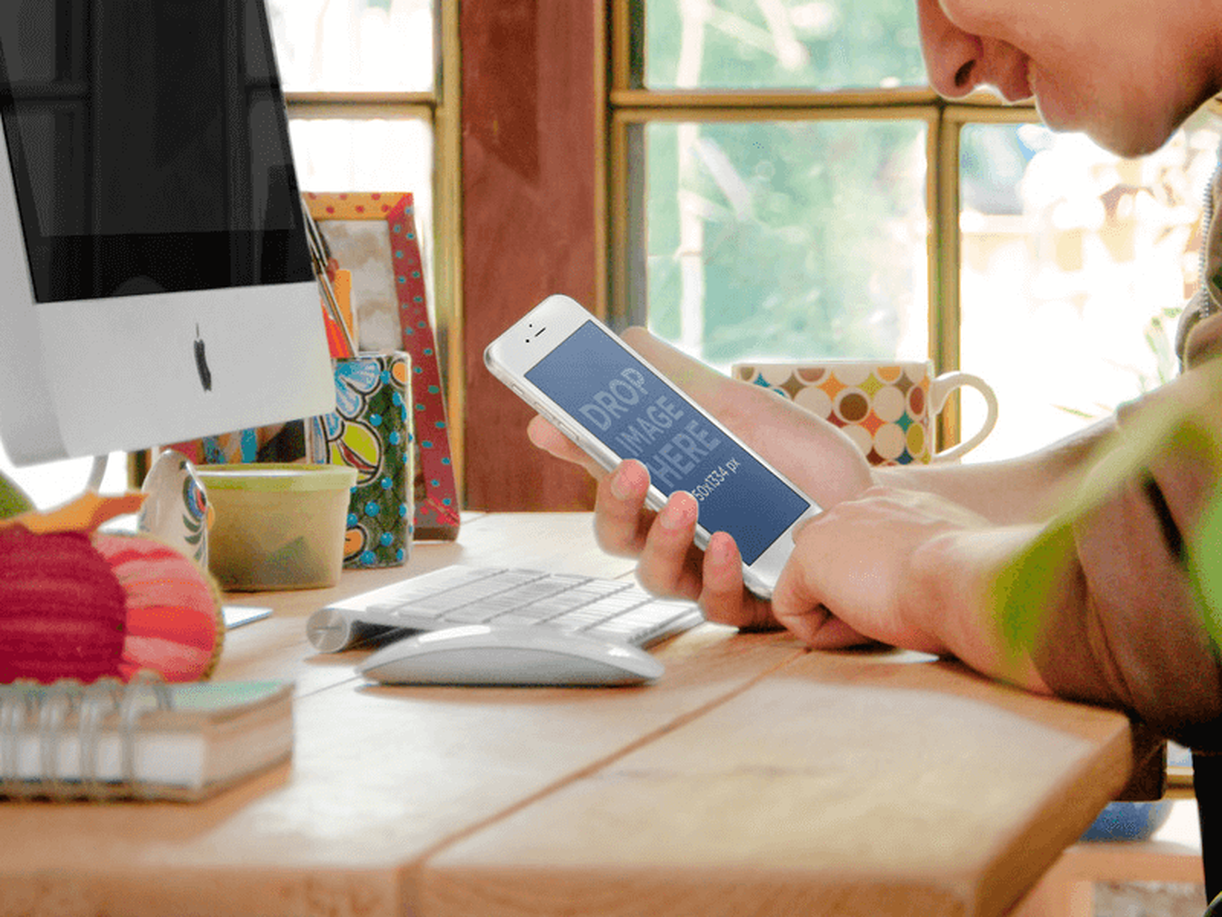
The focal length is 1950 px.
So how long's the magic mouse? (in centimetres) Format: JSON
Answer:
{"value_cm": 10.1}
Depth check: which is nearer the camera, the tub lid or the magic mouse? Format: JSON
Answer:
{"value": "magic mouse"}
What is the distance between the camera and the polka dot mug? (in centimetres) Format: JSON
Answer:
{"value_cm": 105.9}
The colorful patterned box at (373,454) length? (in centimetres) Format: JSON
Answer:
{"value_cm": 10.7}
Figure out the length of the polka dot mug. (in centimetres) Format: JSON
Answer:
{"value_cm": 14.5}
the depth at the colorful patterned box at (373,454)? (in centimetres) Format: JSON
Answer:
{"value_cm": 97.7}
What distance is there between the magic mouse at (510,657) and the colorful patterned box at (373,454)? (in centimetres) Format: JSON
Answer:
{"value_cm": 33.6}
